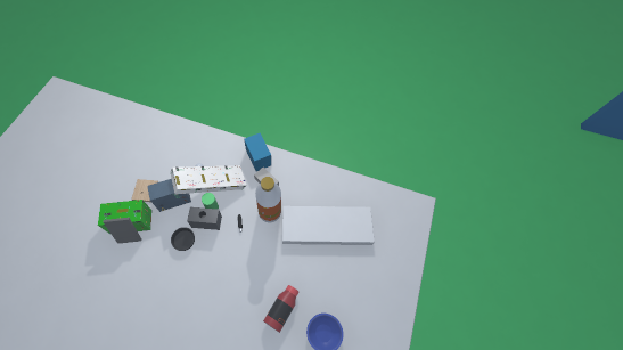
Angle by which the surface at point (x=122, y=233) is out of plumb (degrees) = 15
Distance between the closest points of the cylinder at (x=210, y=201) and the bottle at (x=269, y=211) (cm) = 10.7
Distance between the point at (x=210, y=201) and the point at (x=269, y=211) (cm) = 15.5
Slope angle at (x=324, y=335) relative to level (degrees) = 1
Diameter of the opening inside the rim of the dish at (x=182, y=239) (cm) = 5.5
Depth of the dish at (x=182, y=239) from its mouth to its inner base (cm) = 1.4
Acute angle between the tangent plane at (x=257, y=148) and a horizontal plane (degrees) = 1
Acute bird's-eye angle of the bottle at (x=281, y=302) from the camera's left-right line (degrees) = 60
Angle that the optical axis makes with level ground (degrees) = 64
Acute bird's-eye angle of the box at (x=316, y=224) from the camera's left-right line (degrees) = 2
